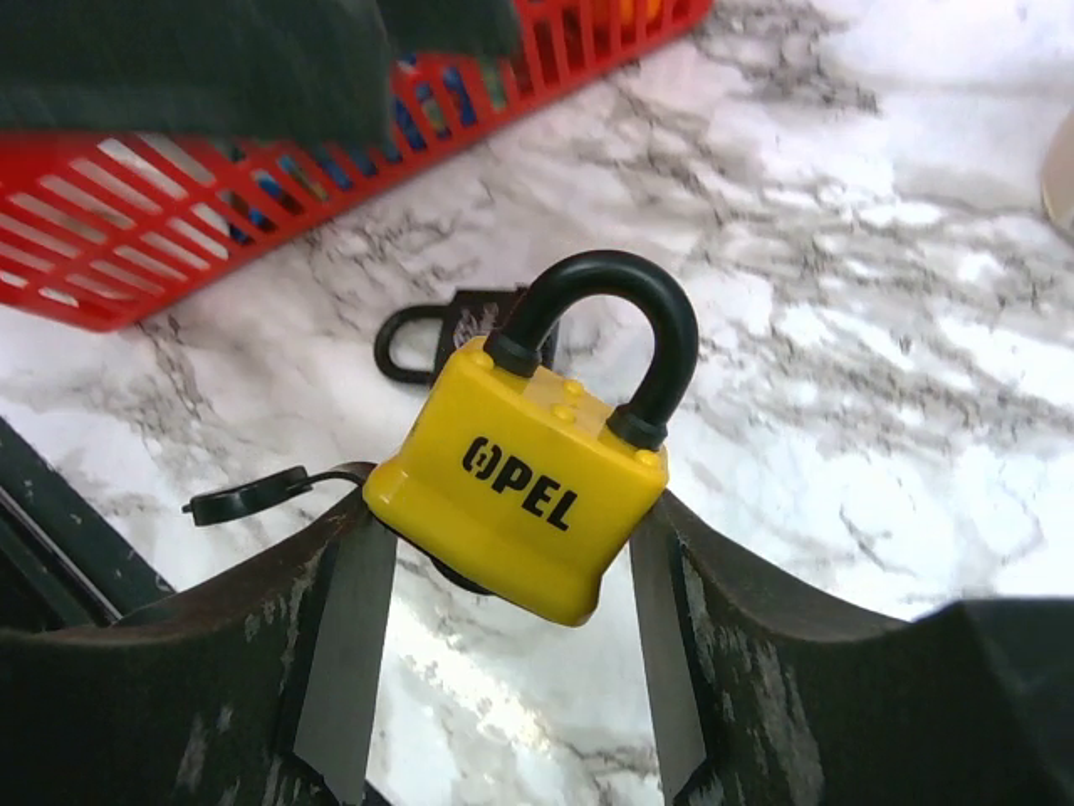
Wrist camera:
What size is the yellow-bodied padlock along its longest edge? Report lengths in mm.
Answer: 63
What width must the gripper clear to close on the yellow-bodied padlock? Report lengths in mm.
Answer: 42
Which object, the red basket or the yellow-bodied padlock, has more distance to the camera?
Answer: red basket
